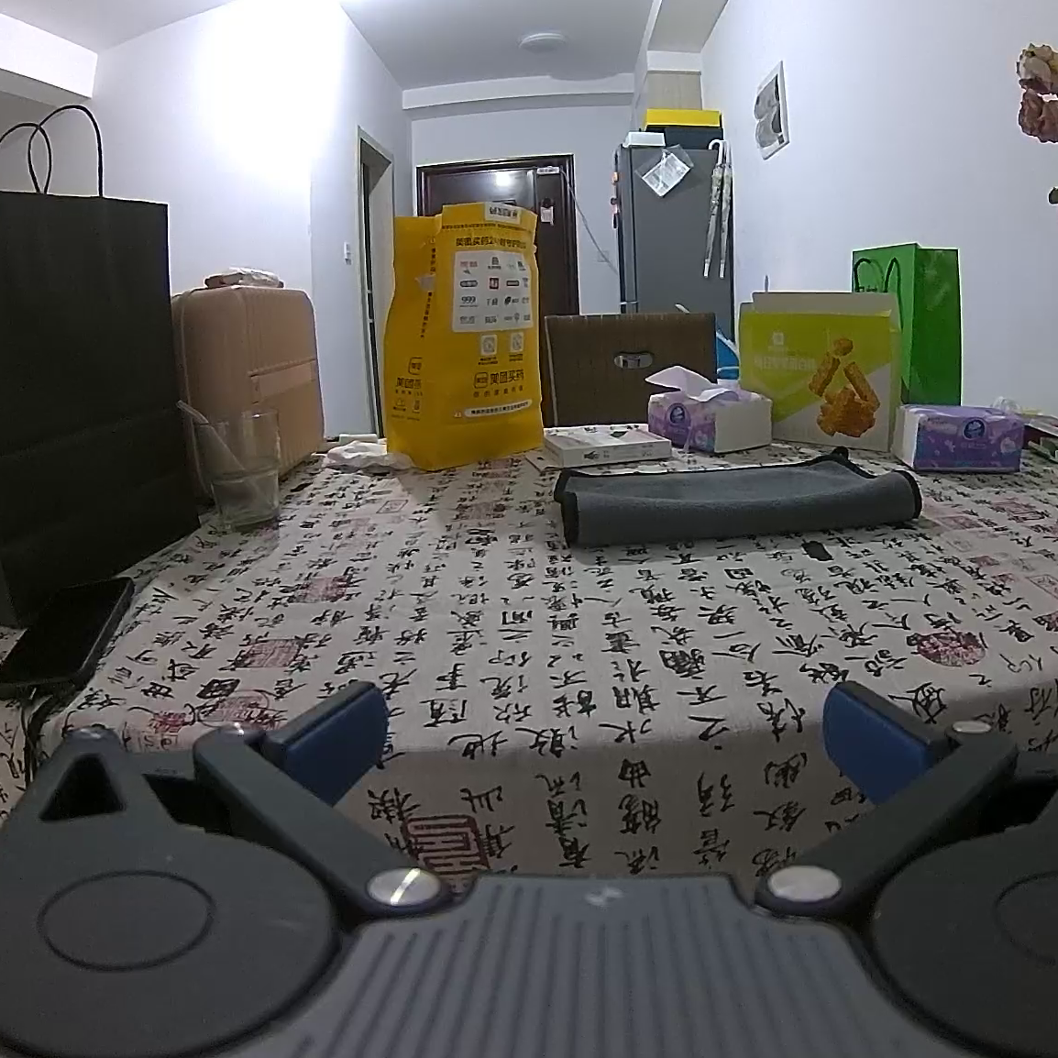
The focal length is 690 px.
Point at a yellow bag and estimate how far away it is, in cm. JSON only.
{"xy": [465, 368], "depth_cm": 76.1}
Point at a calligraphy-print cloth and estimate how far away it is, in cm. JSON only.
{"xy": [575, 643], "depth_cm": 36.6}
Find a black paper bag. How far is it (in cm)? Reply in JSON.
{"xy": [43, 386], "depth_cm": 38.0}
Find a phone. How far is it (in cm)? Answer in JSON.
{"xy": [66, 638], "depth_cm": 33.6}
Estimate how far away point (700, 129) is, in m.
3.17
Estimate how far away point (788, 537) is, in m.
0.52
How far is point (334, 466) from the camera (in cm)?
83.4
